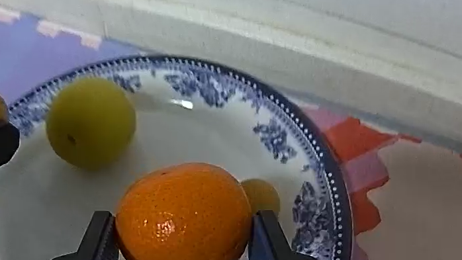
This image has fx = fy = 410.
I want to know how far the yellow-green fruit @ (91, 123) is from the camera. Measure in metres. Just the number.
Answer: 0.202
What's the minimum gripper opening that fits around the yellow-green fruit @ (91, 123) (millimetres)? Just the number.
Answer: 46
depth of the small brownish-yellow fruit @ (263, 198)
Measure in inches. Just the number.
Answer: 7.3
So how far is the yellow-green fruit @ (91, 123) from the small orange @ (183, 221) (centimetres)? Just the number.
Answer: 11.2
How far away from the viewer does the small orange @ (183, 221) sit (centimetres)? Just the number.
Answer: 10.3
